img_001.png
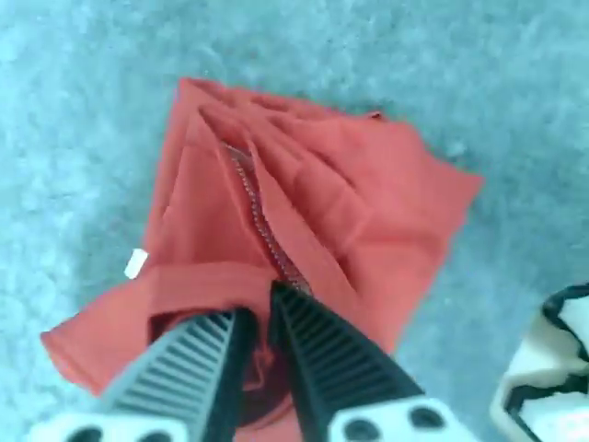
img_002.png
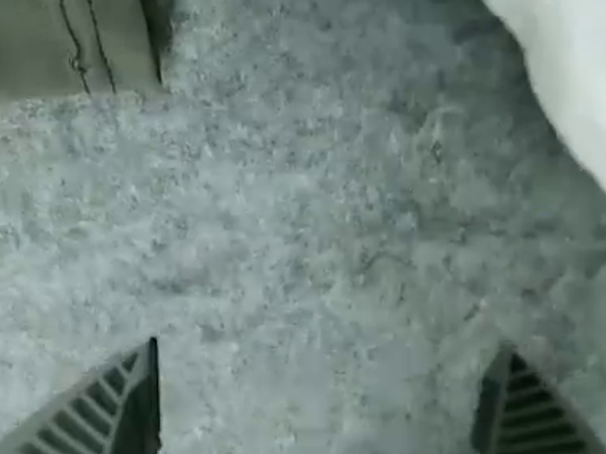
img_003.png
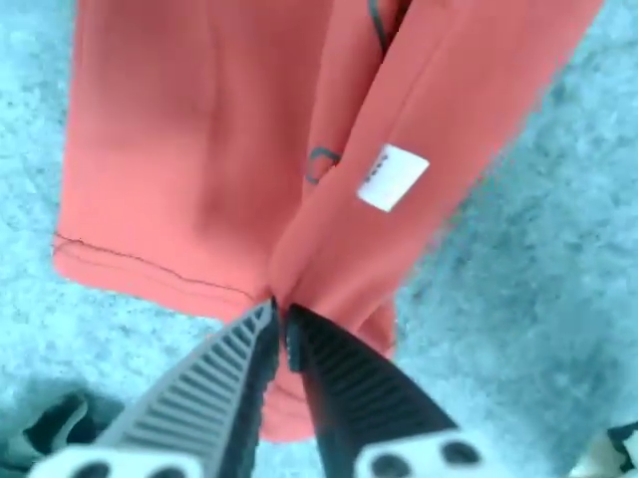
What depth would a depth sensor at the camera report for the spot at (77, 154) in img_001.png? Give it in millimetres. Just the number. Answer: 190
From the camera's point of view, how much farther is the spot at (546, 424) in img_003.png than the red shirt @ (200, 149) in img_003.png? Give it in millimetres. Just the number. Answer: 67
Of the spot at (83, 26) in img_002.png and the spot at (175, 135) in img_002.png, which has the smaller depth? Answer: spot at (83, 26) in img_002.png
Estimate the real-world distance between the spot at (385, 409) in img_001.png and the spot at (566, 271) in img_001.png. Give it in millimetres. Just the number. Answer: 166
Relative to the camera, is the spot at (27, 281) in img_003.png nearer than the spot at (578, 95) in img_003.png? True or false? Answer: false
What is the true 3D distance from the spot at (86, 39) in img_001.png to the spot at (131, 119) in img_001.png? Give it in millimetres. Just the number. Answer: 36
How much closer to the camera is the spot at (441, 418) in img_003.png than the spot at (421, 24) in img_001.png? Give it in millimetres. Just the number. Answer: 79
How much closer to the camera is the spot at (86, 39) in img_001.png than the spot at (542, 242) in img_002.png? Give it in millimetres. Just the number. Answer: 36
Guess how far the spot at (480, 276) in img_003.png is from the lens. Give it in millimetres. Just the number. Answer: 191
